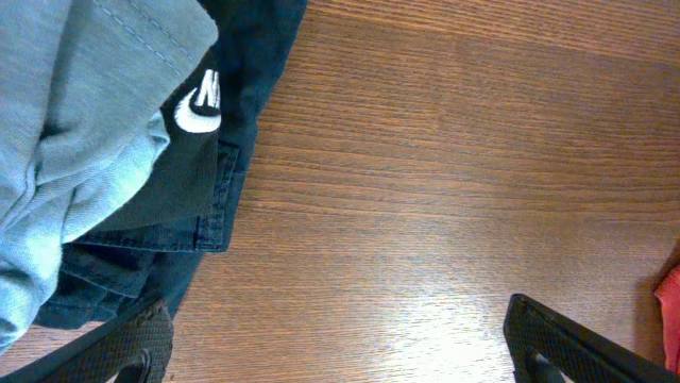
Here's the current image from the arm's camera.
Prompt: Which of pixel (x=424, y=160) and the dark clothes @ (x=250, y=64) is at the greater distance from the camera?
Response: Pixel (x=424, y=160).

Prompt: From the camera's point of view, which is nearer: pixel (x=336, y=217) or pixel (x=202, y=107)?
Response: Pixel (x=202, y=107).

Prompt: which is nearer, pixel (x=175, y=209) or pixel (x=303, y=243)
Response: Pixel (x=175, y=209).

